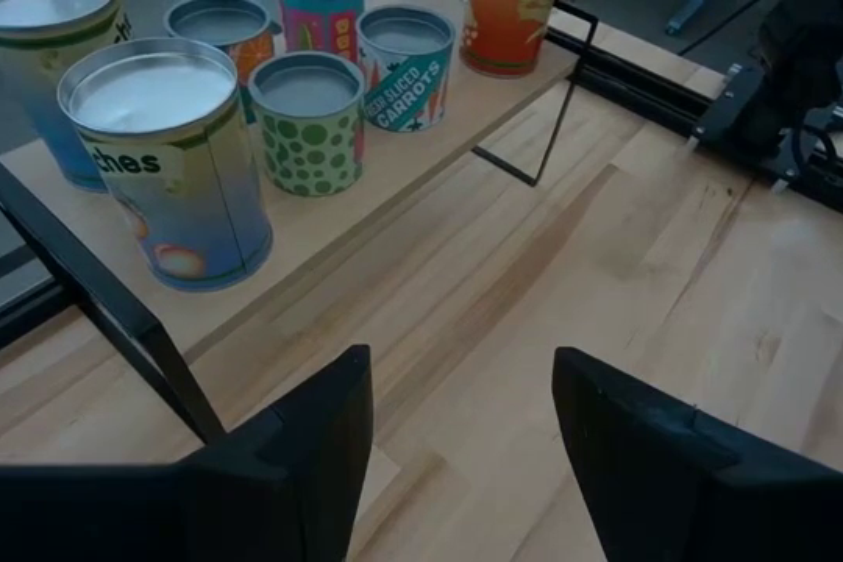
Hey, can you tell whether the orange can at pixel [506, 22] is left or right of the gripper in this picture?

right

Toward which side of the frame must the orange can at pixel [506, 22] be moved to get to the green-dotted can at pixel [308, 85]? Say left or right.

left

Would the gripper's fingertips be short of the orange can at pixel [506, 22] after a 70 centimeters push forward? (yes/no)

no

